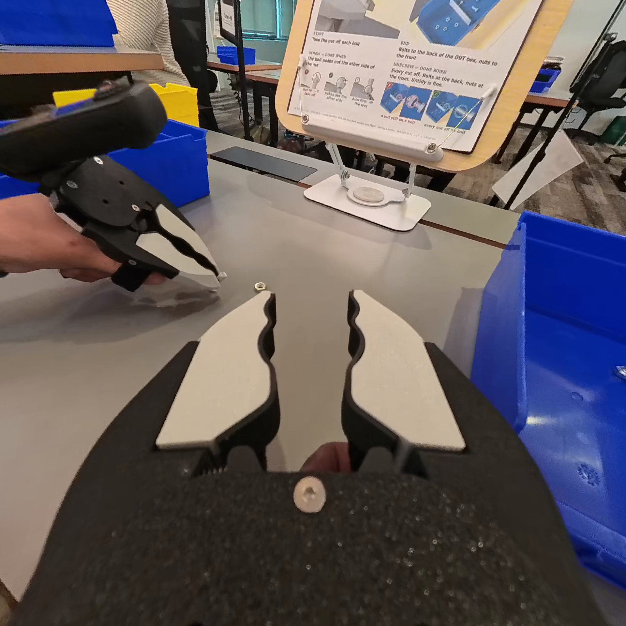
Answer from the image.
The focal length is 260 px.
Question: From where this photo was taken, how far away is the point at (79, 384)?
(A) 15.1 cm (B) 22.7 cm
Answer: B

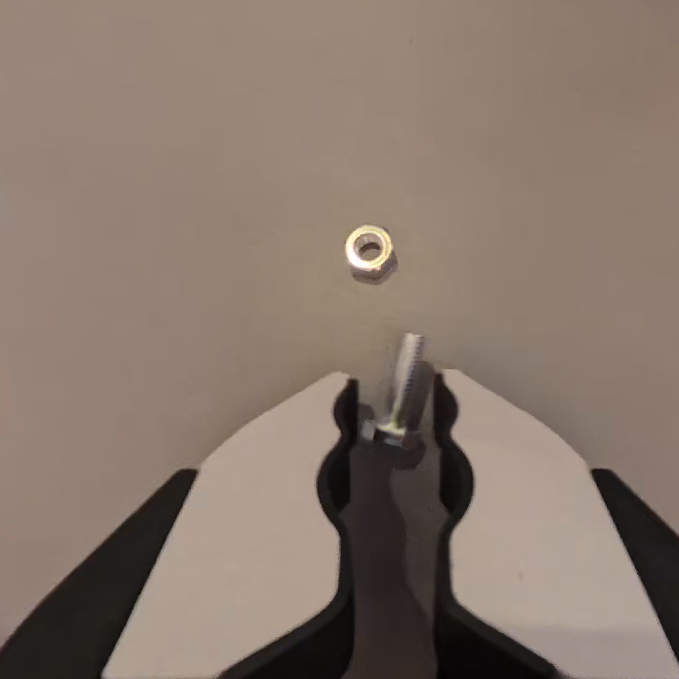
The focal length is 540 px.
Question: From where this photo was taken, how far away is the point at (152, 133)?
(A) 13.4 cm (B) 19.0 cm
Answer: B

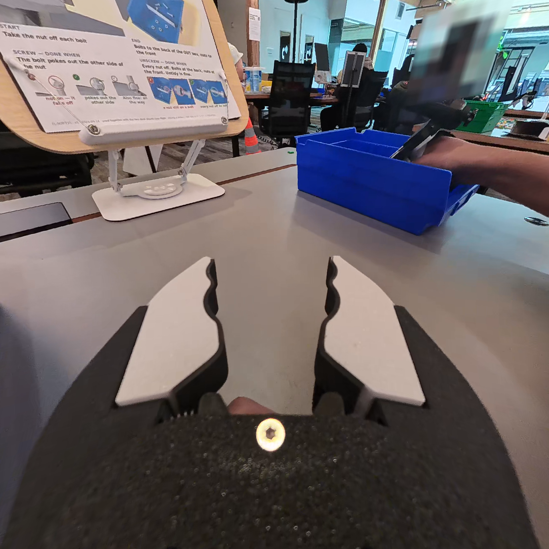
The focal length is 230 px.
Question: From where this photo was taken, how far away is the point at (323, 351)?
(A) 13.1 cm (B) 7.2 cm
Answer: B

